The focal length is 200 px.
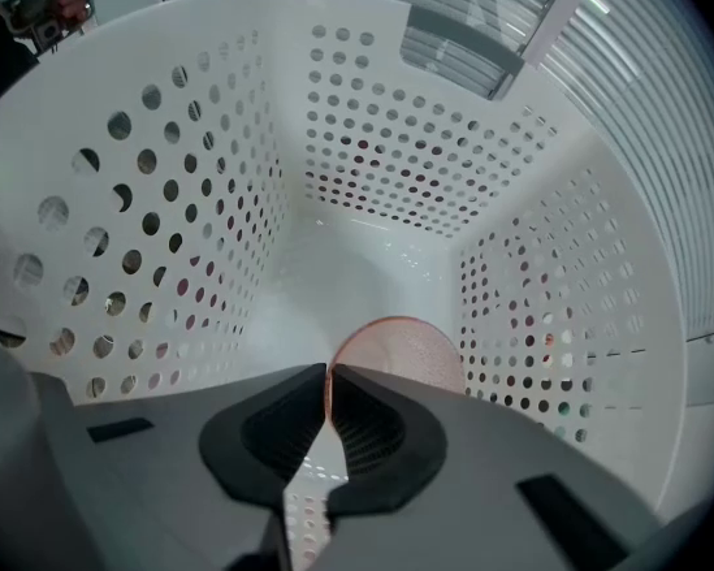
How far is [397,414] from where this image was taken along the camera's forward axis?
0.072 m

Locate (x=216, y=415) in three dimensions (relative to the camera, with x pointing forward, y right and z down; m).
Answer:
(0.057, -0.052, 0.052)

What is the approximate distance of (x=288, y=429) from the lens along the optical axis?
0.267 feet

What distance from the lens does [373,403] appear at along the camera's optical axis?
0.269ft

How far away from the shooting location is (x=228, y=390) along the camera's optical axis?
0.072m

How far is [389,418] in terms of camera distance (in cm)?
7.5

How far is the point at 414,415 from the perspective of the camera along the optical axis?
70mm

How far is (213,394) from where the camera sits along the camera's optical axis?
6.8cm

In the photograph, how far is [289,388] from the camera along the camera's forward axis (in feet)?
0.272

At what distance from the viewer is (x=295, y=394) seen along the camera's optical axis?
0.084 meters
